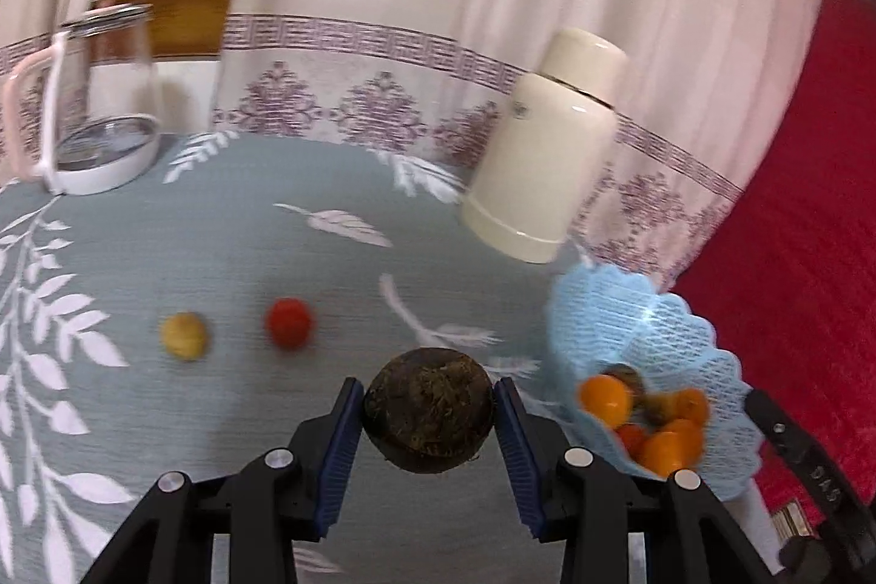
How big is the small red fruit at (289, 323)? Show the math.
Actual size ≈ 3.1 cm
Endpoints: (289, 298), (289, 352)
Size in the image = 352 - 298 = 54 px
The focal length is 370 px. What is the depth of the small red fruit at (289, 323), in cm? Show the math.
Depth = focal length × actual size / size in the image = 370 × 3.1 / 54 = 21.2 cm
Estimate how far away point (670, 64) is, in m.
0.514
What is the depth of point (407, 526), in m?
0.150
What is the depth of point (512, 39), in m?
0.470
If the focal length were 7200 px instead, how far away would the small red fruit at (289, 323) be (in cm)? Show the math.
Depth = focal length × actual size / size in the image = 7200 × 3.1 / 54 = 413.3 cm
